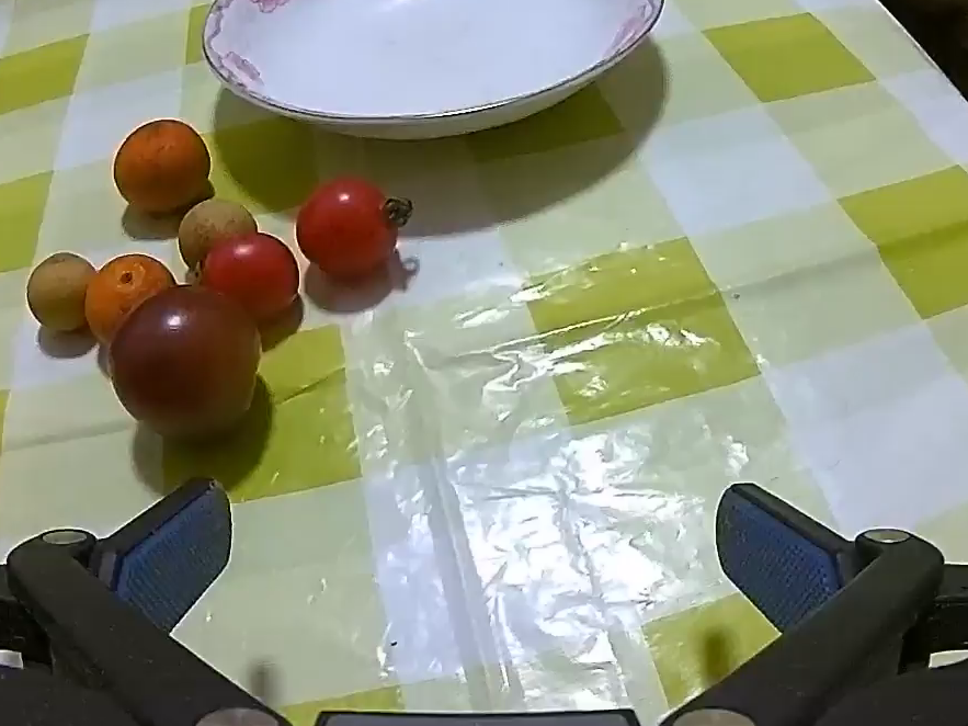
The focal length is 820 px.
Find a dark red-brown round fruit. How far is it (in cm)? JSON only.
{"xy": [181, 360], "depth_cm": 19.1}
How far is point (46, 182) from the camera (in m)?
0.29
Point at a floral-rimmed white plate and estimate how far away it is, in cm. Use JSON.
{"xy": [431, 18], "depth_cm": 33.2}
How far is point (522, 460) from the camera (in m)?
0.20
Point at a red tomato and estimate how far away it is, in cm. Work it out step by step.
Location: (254, 270)
Endpoints: (215, 244), (294, 298)
Size in pixels = sqrt((294 - 215)**2 + (298 - 244)**2) = 96 px
True size ~ 2.8 cm
Depth = focal length * true size / size in pixels = 820 * 2.8 / 96 = 23.9 cm
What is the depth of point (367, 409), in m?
0.22
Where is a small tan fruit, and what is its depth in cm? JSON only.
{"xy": [59, 280], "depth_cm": 22.9}
